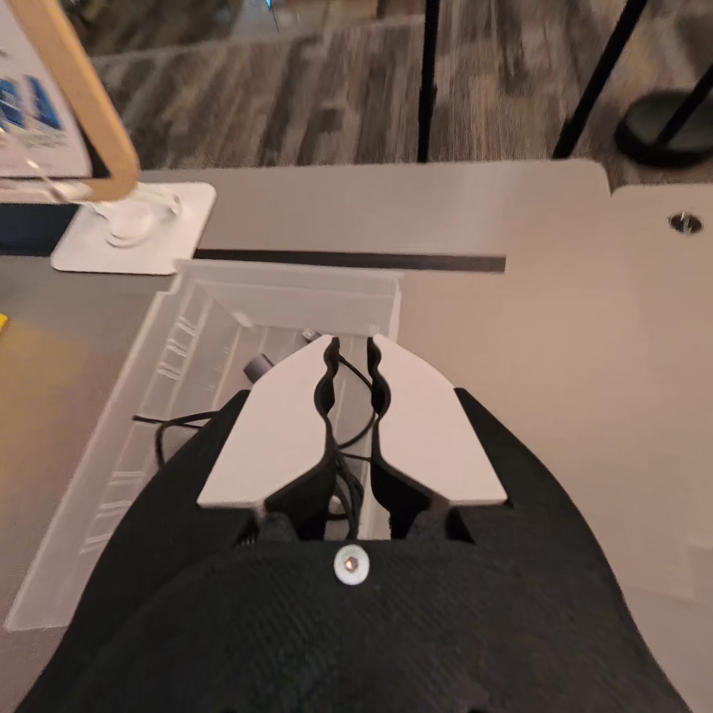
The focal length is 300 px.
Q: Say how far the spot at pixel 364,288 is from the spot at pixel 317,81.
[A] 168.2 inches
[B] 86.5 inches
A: [B] 86.5 inches
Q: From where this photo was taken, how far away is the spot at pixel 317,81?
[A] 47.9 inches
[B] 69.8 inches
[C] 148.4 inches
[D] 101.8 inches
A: [B] 69.8 inches
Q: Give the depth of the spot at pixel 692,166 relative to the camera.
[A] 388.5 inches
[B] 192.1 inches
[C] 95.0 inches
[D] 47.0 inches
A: [D] 47.0 inches
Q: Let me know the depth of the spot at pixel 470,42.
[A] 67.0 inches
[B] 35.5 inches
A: [A] 67.0 inches
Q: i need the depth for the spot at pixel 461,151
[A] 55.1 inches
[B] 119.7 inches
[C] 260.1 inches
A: [A] 55.1 inches
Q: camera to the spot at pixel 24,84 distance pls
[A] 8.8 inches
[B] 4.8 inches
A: [A] 8.8 inches
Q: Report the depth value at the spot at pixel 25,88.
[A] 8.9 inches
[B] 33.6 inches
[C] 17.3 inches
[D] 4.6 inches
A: [A] 8.9 inches
